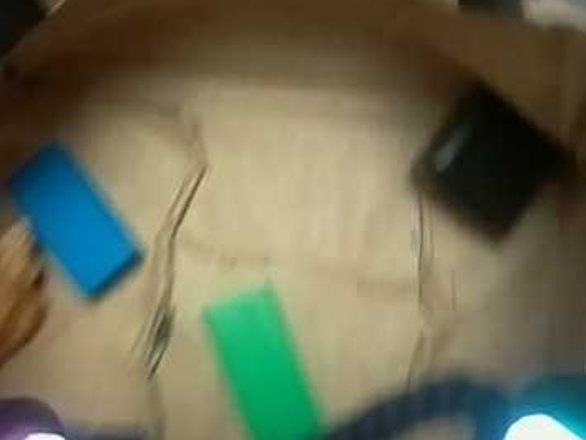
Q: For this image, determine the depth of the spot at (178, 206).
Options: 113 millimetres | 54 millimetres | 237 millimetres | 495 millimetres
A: 237 millimetres
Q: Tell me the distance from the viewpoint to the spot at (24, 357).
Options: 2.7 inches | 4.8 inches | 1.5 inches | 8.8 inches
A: 8.8 inches
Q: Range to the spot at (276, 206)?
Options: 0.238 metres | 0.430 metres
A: 0.238 metres
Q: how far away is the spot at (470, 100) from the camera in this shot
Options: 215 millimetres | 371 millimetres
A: 215 millimetres
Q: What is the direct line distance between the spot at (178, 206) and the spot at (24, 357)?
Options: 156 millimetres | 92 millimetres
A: 92 millimetres
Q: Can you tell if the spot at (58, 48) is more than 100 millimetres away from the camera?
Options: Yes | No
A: Yes
